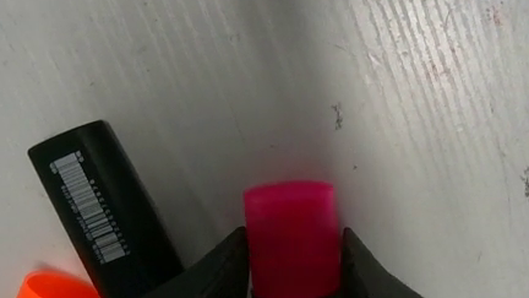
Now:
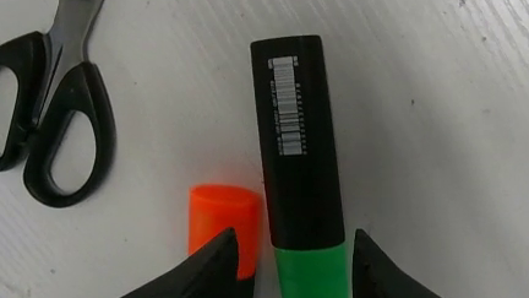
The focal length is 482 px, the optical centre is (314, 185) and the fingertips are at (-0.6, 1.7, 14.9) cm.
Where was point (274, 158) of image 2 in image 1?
[98, 268]
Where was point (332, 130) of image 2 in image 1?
[158, 219]
